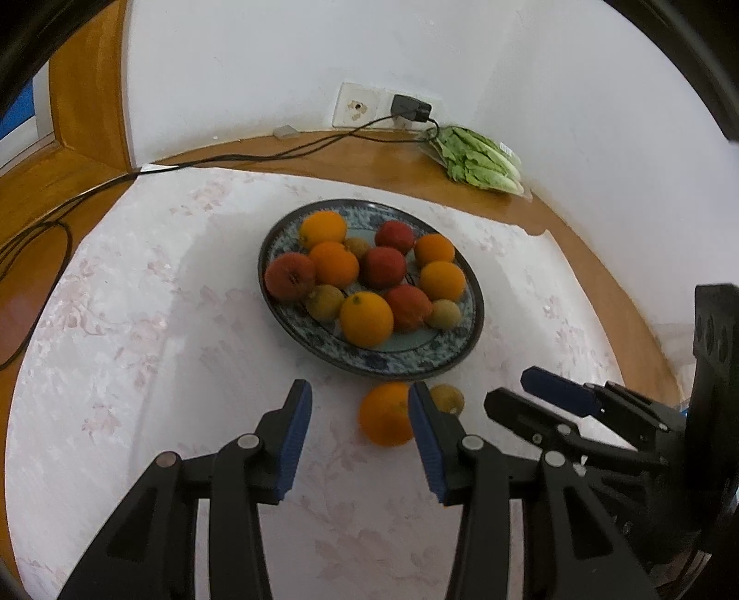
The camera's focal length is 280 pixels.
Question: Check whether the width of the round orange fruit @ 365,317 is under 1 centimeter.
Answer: nope

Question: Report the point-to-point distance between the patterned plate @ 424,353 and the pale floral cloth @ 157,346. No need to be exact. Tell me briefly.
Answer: Going straight from the patterned plate @ 424,353 to the pale floral cloth @ 157,346 covers 18 centimeters.

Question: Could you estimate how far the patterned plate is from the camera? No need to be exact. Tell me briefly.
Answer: Measured from the camera, the patterned plate is 19 centimeters away.

